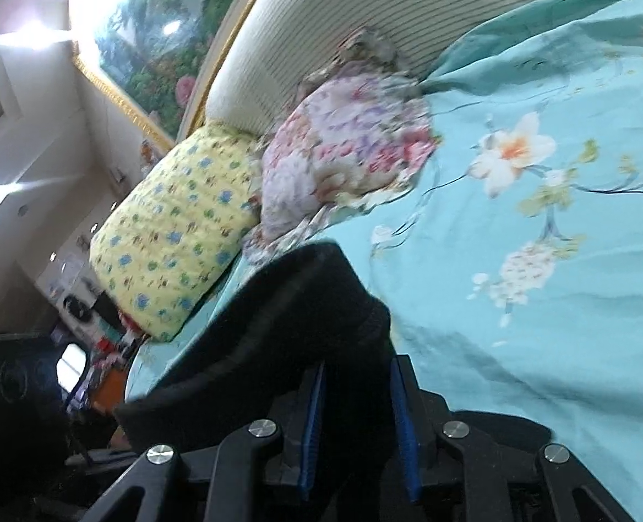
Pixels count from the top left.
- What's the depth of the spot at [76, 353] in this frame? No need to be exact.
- It's 107in away.
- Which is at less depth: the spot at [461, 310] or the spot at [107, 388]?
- The spot at [461, 310] is in front.
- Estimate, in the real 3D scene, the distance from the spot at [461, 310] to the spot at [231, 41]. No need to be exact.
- 40in or so.
